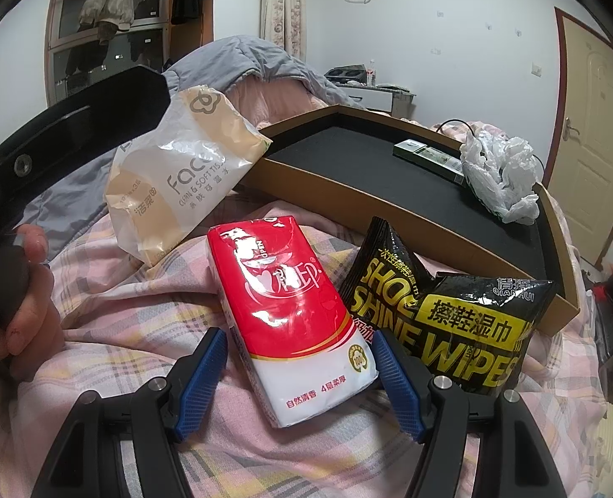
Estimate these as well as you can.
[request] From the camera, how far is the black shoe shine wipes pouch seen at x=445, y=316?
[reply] Roughly 8.5 centimetres
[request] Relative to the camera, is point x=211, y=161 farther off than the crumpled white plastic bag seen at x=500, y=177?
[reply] No
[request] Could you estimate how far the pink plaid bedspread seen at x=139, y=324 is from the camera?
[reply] Roughly 11.0 centimetres
